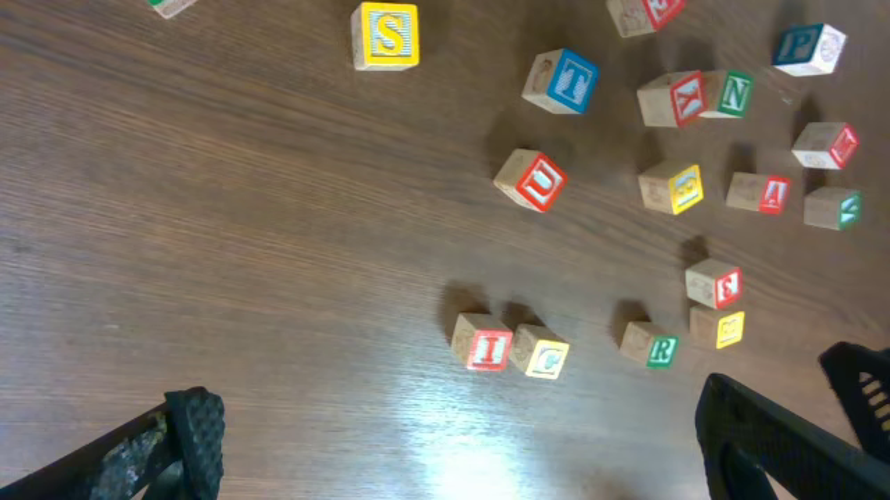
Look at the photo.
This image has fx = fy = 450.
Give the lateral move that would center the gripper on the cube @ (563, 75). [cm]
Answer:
7.4 to the right
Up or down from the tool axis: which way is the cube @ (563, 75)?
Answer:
up
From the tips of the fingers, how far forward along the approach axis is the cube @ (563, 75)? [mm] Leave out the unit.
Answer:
228
